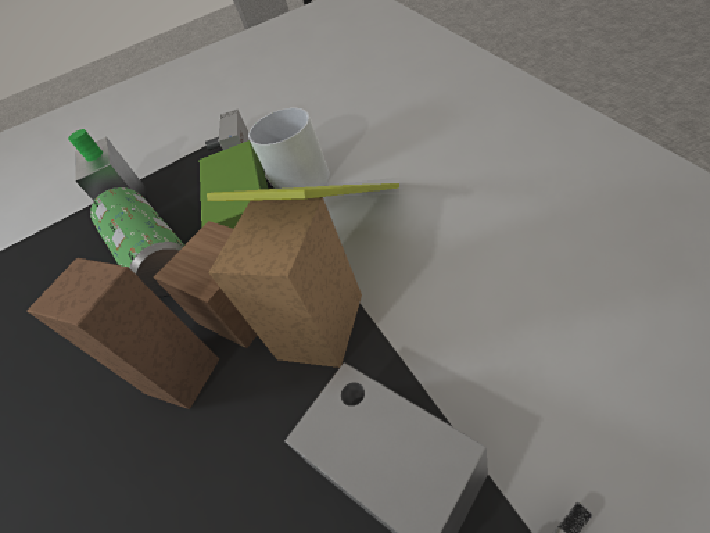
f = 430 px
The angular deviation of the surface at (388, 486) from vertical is 90°.
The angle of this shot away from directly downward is 43°.
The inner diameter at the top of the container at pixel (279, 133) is 56mm.
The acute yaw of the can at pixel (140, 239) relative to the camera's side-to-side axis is 50°.
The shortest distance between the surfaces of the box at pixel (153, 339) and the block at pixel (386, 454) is 100mm.
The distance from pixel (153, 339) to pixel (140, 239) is 123mm.
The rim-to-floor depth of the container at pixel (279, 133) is 62mm.
